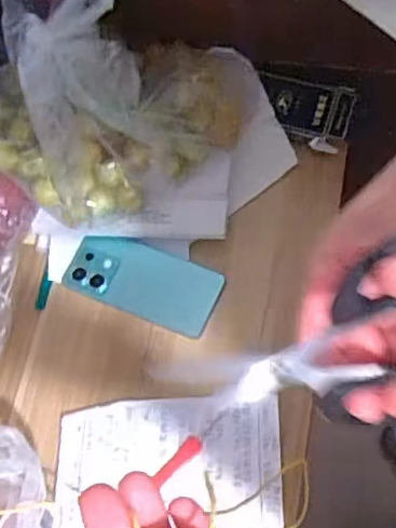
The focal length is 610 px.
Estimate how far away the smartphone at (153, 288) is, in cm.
64.4
